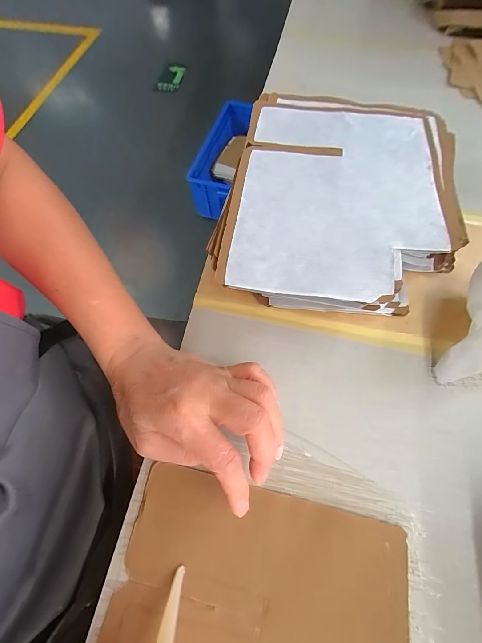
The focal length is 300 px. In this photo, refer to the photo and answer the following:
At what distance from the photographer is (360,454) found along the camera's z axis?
0.24 meters

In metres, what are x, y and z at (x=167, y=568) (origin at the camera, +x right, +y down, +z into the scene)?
(-0.051, 0.173, 0.211)

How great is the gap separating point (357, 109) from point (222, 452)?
1.237 feet

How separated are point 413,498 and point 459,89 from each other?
548mm

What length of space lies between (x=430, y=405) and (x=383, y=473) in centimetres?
7.2

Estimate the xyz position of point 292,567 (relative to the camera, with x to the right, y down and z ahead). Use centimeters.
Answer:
(3.6, 17.3, 21.1)

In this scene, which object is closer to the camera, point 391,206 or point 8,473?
point 8,473

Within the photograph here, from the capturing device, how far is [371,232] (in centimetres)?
26.0

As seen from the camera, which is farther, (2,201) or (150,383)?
(2,201)

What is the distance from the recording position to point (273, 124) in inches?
13.64

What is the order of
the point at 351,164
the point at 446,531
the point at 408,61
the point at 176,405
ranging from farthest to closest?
the point at 408,61 > the point at 351,164 > the point at 446,531 > the point at 176,405

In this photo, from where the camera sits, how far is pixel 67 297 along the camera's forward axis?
0.819 feet

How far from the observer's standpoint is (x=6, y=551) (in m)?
0.21

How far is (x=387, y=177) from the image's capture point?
288mm

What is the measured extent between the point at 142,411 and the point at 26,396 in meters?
0.08

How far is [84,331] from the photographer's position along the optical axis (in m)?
0.25

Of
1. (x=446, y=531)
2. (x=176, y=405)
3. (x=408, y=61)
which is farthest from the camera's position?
(x=408, y=61)

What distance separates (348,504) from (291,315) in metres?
0.16

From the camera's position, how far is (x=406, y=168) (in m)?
0.29

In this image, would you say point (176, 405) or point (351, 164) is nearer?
point (176, 405)

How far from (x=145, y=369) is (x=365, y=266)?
0.633 ft

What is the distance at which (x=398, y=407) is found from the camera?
0.26 meters

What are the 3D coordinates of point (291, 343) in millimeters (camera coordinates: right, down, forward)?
(47, 20, 280)
